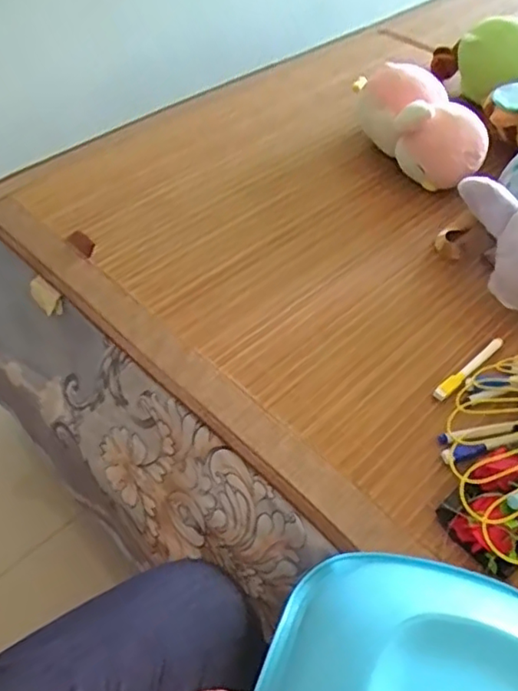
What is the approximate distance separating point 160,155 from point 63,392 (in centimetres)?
39.9

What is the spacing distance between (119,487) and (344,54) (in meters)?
0.92

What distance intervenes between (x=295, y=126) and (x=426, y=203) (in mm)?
286

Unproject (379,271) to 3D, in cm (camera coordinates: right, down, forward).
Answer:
(15.1, -9.2, 72.5)

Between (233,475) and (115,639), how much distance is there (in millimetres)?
187

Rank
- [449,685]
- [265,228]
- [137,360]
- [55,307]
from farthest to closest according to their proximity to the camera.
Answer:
[265,228] > [55,307] > [137,360] > [449,685]

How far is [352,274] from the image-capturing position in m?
0.72

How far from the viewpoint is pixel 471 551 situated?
48.7 centimetres

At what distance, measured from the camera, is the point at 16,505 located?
1.46 meters

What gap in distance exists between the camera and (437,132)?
0.77 metres

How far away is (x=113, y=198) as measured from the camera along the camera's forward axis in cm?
81.8

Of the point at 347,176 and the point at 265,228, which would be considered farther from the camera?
the point at 347,176

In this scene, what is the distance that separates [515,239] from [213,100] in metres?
0.64

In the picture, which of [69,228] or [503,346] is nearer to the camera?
[503,346]

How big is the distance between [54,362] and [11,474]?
83.8 cm

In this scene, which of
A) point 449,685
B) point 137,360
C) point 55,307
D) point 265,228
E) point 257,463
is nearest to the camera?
point 449,685

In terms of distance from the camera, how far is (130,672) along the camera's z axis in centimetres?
40.0

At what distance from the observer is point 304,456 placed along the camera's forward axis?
541 mm

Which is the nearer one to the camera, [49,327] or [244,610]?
[244,610]

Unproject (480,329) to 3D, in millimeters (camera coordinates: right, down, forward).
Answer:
(250, -18, 653)

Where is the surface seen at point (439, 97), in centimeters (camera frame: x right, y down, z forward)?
(25.7, -35.3, 82.9)

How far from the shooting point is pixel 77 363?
69.6 cm

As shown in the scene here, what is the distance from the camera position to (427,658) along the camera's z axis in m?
0.35
